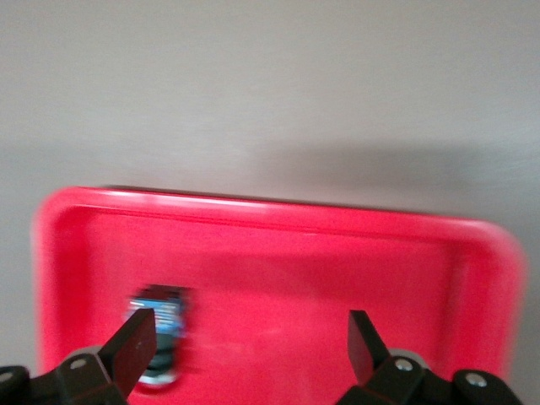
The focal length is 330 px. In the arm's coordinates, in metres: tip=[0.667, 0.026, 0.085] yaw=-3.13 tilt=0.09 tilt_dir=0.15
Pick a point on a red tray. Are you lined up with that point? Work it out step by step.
Red tray: at (276, 272)
Spot straight below the gripper: (269, 275)
Offset right in the image ≈ 0.005 m
Offset up in the image ≈ 0.002 m
Image right, in the arm's axes = (cos(yaw), sin(yaw)) = (cos(-3.13), sin(-3.13)) = (-1.000, -0.012)
Image up, in the arm's axes = (-sin(yaw), cos(yaw)) = (0.012, -1.000)
Move = offset right × image right + offset up × image up = 0.005 × (-1.000, -0.012) + 0.002 × (0.012, -1.000) = (-0.005, -0.002) m
Goal = tip + move = (0.667, 0.026) + (-0.005, -0.002) = (0.662, 0.024) m
Distance to move = √((-0.005)² + (-0.002)²) = 0.005 m
Lined up (within 0.02 m)? 0.005 < 0.02, so yes
